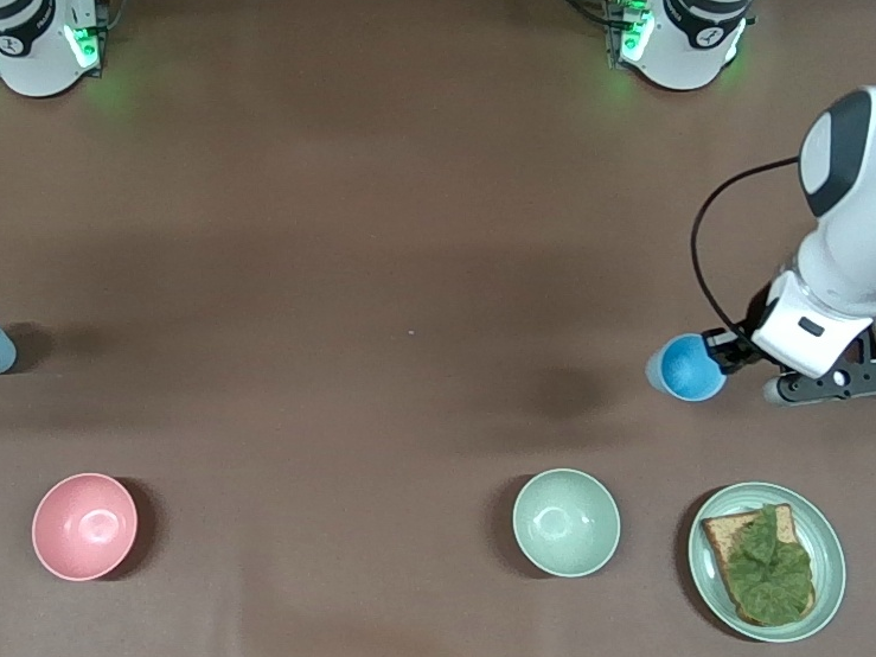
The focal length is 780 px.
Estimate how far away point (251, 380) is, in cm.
110.5
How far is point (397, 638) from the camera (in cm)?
98.0
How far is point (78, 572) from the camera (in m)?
1.003
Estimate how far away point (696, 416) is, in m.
1.075
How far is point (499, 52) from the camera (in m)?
1.291
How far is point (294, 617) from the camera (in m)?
0.994
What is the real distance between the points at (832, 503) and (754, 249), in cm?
37.4
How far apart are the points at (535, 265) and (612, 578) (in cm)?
44.8
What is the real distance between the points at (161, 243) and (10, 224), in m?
0.240
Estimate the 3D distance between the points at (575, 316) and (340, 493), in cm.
42.1
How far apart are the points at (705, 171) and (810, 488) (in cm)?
49.0
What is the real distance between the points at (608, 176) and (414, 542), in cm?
63.1
